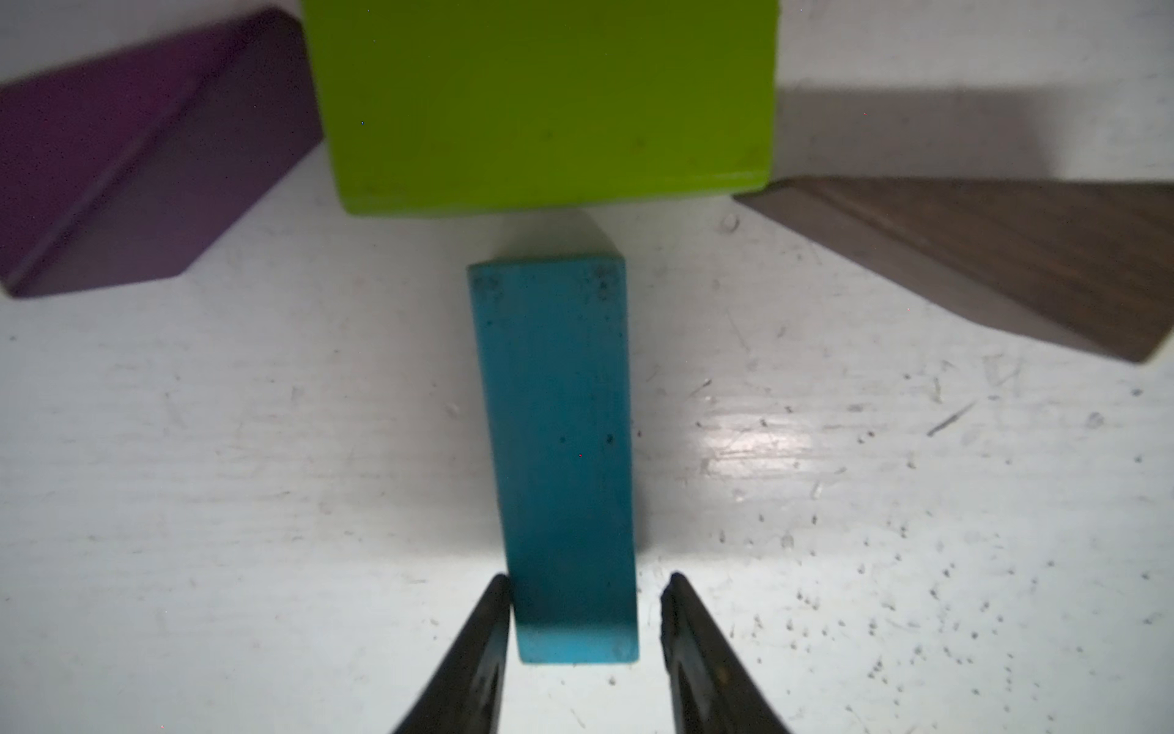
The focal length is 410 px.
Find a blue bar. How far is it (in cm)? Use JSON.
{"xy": [559, 413], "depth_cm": 8.1}
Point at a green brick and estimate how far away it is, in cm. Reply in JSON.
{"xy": [540, 96], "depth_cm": 5.4}
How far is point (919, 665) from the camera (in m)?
0.114
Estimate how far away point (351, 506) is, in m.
0.107
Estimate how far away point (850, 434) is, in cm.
9.6
